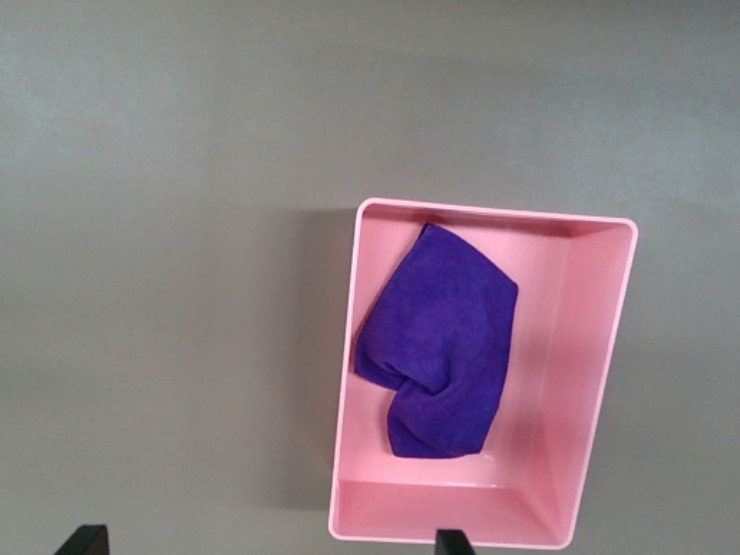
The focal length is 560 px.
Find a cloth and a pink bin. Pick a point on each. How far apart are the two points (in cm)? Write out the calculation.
Cloth: at (436, 344), depth ≈ 56.2 cm
Pink bin: at (587, 400), depth ≈ 52.7 cm
Gap in the image plane ≈ 14.7 cm
Depth gap = 56.2 - 52.7 = 3.5 cm
Straight-line distance = √(gap in the image plane² + depth gap²) = √(14.7² + 3.5²) = 15.1 cm
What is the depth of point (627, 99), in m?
0.534
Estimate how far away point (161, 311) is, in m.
0.575
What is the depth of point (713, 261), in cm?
57.4
